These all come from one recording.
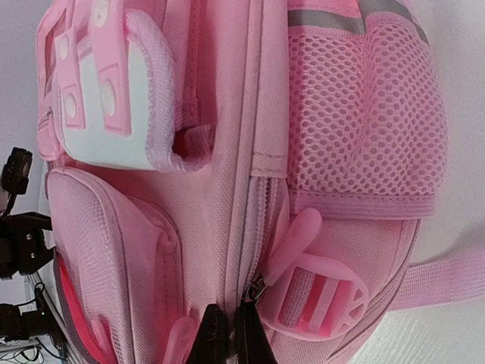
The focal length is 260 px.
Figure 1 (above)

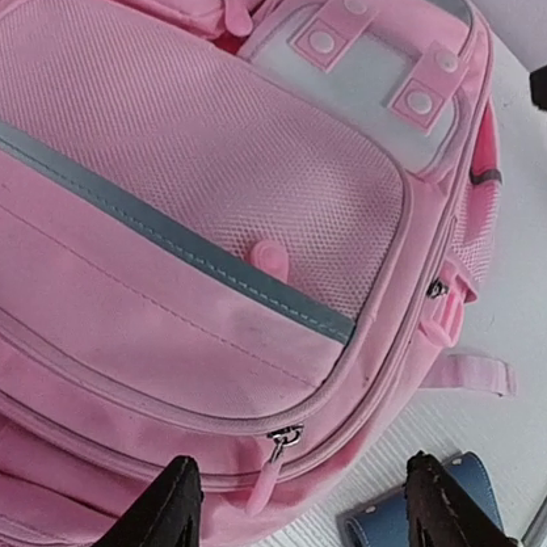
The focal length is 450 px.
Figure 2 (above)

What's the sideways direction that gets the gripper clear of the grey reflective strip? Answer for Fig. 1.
left
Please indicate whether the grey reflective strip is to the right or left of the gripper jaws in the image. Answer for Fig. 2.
left
